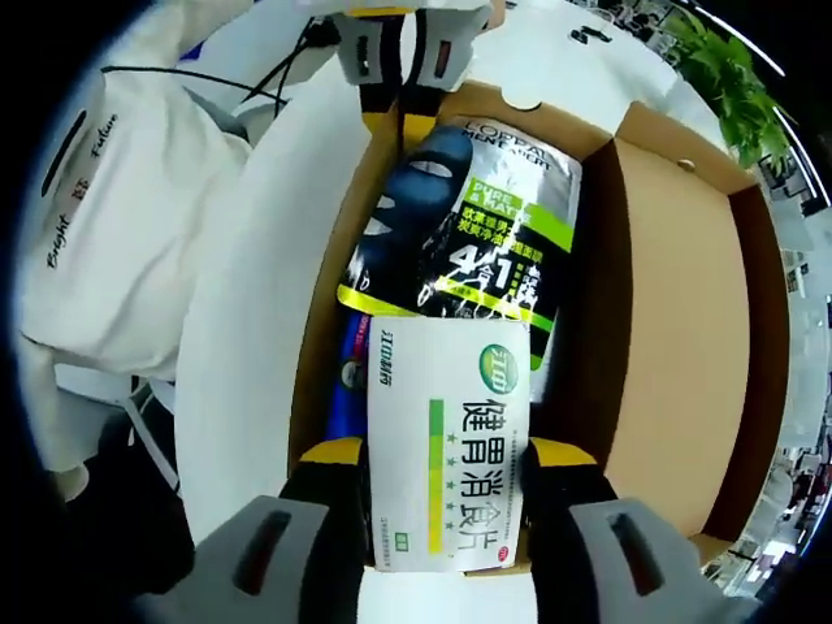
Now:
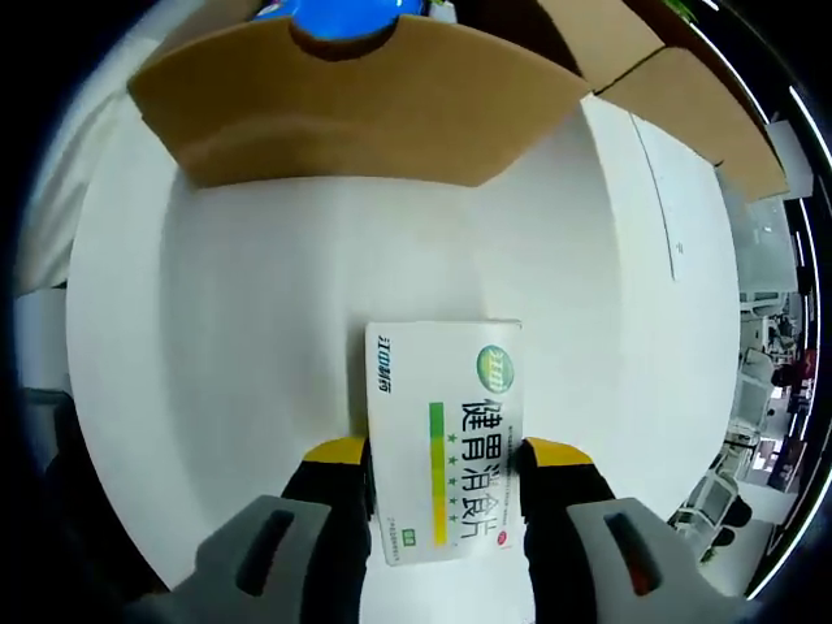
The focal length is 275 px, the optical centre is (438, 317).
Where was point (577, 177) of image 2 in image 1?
hidden
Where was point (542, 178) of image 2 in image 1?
hidden
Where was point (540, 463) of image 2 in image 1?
on the gripper
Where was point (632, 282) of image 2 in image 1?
hidden
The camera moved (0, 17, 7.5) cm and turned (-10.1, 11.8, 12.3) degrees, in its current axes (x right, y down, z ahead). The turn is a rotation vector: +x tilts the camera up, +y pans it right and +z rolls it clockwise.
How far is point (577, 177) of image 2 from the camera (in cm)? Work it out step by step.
Match in image 1: hidden, so can't triangulate
Depth: about 16.5 cm
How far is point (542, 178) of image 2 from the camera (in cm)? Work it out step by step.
Match in image 1: hidden, so can't triangulate
Depth: about 15.4 cm
